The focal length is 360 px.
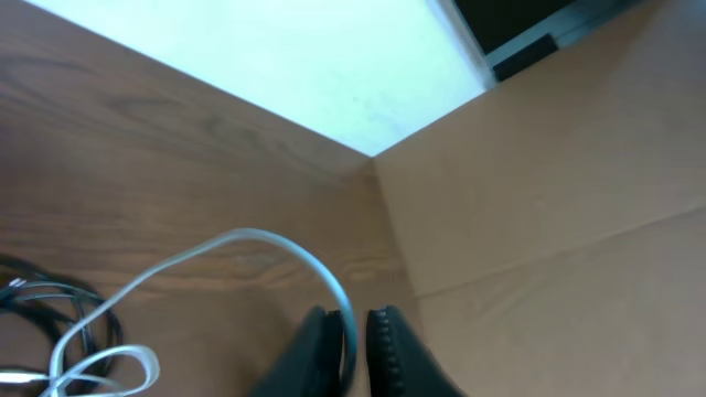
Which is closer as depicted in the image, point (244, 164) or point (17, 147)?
point (17, 147)

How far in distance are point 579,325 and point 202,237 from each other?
2.349 feet

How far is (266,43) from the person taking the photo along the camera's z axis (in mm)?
552

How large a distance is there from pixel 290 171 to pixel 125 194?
32.0cm

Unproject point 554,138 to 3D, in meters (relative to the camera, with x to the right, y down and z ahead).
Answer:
(0.431, -0.132, 0.773)

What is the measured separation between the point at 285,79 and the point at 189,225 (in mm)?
318

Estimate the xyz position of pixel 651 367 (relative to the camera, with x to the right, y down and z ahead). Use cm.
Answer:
(52.9, 30.3, 63.5)

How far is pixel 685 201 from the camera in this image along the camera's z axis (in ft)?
2.097

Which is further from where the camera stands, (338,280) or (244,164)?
(338,280)

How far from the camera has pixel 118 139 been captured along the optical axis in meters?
0.425

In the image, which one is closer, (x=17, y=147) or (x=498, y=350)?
(x=17, y=147)

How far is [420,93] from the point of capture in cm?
80.9

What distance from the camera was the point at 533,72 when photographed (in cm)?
81.7

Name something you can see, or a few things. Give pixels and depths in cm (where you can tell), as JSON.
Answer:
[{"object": "brown wood desk", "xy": [132, 143], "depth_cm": 44.0}, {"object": "white wall", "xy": [276, 55], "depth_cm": 58.2}, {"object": "black cables", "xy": [110, 320]}, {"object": "plain brown board", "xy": [552, 221], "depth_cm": 75.6}, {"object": "white cable", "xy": [254, 234]}]

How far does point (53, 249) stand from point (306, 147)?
50.2 centimetres

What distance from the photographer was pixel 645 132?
0.683 meters

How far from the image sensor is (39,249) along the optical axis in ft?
1.058

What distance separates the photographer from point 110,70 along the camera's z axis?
1.483 ft
